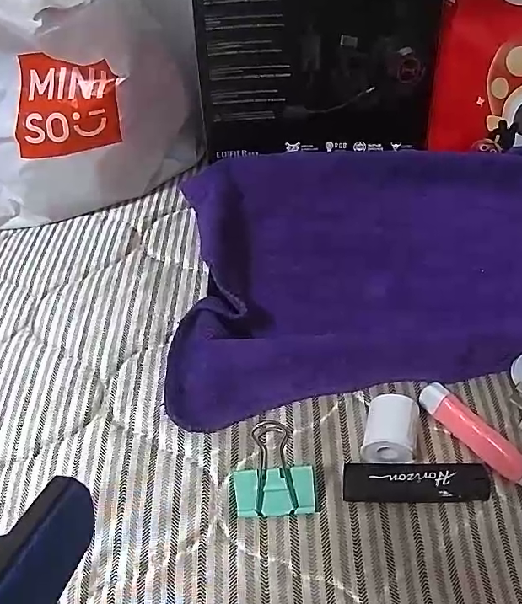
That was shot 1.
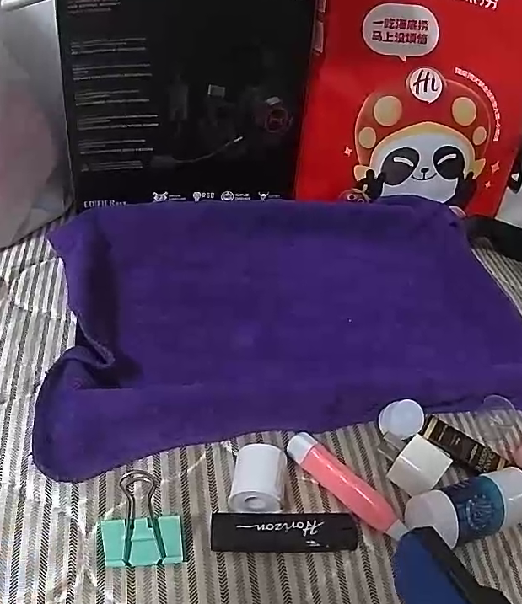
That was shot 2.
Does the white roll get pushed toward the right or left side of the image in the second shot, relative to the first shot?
left
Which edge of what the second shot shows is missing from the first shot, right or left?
right
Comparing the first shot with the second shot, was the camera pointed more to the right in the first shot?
no
